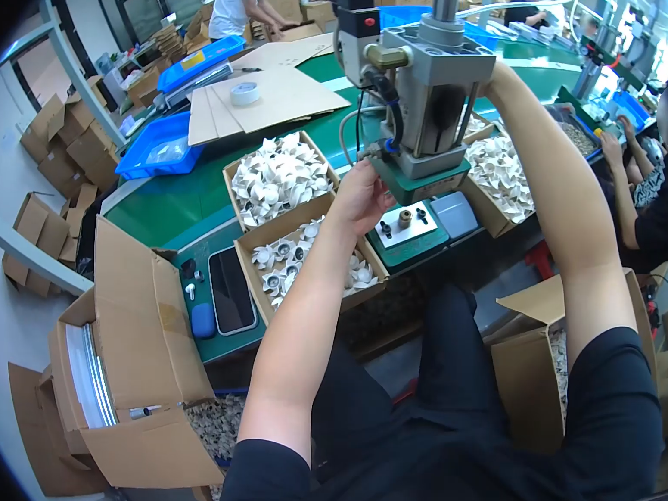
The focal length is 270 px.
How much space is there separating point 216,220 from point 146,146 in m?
0.64

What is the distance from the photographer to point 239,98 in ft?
2.14

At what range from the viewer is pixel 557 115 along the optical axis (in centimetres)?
59.6

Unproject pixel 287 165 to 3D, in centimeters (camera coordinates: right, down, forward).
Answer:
(-8.6, -15.4, 46.4)

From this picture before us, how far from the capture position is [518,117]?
212mm

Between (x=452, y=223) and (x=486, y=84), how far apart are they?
27.5 cm

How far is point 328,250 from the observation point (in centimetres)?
35.2

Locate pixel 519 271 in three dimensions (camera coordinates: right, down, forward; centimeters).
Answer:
(94.6, 10.6, 111.1)

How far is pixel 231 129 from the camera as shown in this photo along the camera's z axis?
58.1cm

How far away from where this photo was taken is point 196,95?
0.72 m

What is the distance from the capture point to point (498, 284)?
1.08 m

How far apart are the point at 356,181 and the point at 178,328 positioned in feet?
1.22

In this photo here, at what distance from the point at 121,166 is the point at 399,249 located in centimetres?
96.8

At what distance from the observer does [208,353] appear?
0.43 meters

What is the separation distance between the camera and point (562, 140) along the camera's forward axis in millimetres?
184

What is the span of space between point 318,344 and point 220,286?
0.25m

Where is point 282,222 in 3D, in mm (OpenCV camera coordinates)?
(-99, -53, 505)

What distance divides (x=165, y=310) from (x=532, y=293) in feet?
2.48
